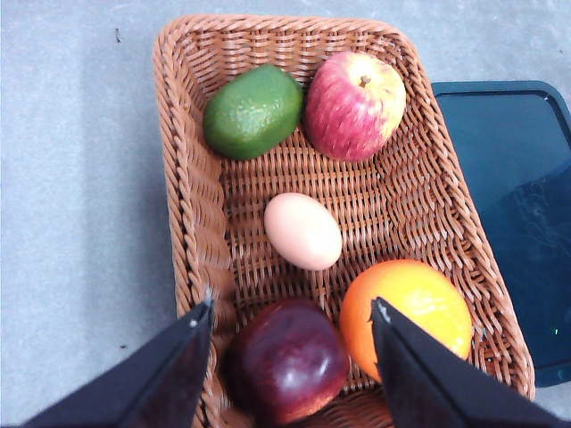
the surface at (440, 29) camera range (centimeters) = 43.1
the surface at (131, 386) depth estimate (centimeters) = 7.9
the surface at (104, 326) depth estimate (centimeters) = 26.2
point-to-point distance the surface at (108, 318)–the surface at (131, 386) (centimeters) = 20.8
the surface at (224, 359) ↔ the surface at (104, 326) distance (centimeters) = 8.8
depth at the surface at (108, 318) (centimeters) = 26.4
